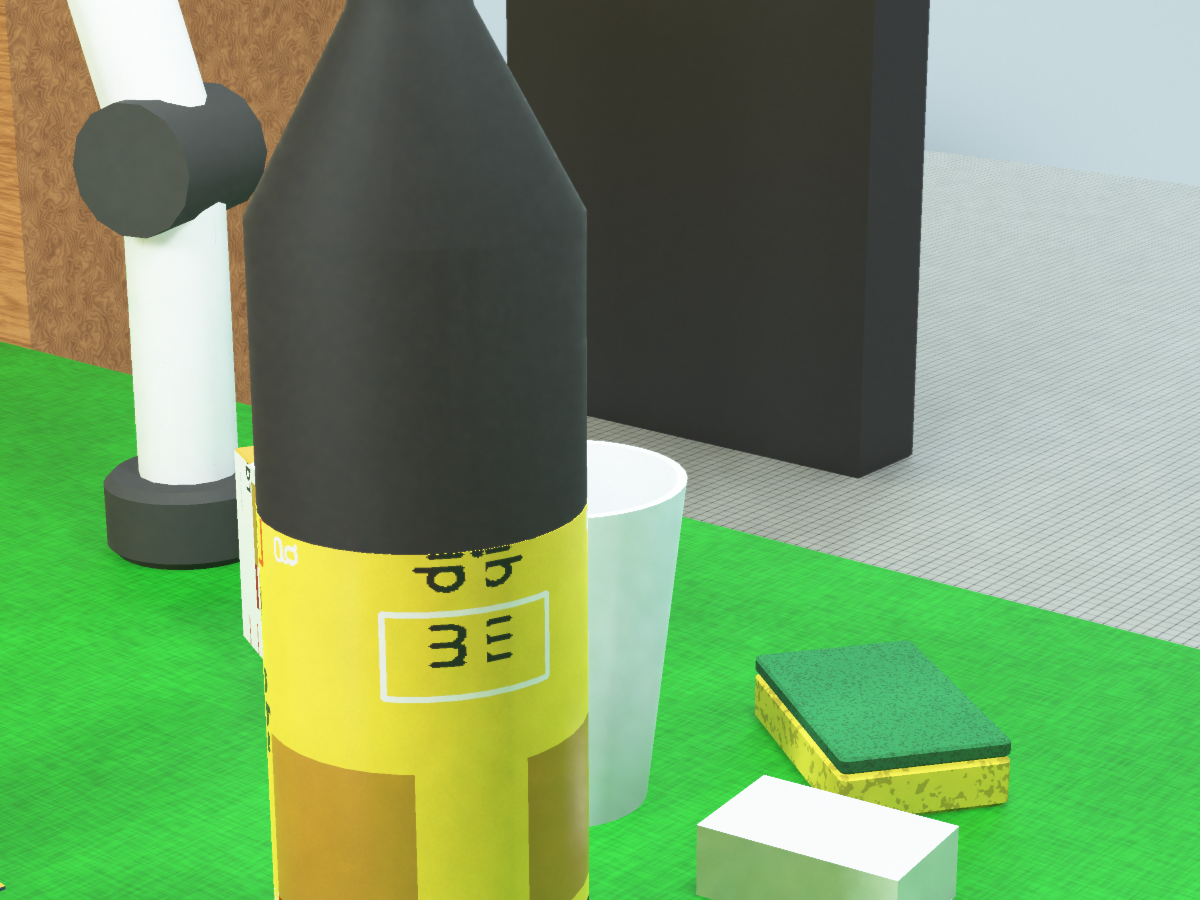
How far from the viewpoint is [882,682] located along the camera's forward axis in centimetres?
85.0

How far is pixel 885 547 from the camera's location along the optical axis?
3111 millimetres

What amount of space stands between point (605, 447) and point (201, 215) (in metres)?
0.265

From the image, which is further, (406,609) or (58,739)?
(58,739)

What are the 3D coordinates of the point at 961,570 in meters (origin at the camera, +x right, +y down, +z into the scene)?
(0.458, 0.153, 3.028)

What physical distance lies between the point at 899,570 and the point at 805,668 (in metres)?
2.189

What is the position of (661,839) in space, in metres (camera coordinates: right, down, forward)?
(0.020, 0.128, 0.787)

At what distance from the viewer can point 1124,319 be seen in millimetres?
4256

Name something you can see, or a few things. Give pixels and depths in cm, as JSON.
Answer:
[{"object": "sponge", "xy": [882, 728], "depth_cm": 81.2}]

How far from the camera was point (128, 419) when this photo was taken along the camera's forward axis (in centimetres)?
125.0

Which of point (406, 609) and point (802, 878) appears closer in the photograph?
point (406, 609)

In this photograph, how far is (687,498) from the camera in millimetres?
3304

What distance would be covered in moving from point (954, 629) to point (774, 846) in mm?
257

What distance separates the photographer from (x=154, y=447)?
103.1 centimetres

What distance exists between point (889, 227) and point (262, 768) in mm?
2566

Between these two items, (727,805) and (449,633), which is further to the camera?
(727,805)

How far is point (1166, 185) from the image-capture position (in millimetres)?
5434

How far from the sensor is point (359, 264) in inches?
22.58
